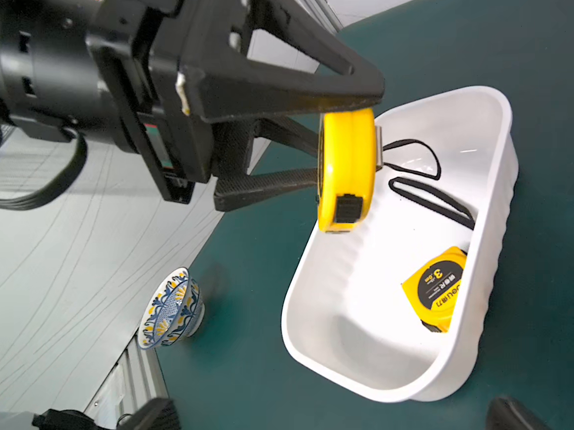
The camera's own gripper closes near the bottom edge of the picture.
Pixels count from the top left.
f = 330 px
### Vertical misalignment, gripper frame, to the tape measure at column 348, row 153: how much and which way?
up: 5.3 centimeters

### How far do I shift left or right to line up with the tape measure at column 348, row 153?
right: 0.7 centimeters

### In this picture, how far from the camera is the tape measure at column 348, row 153?
14.0 centimeters

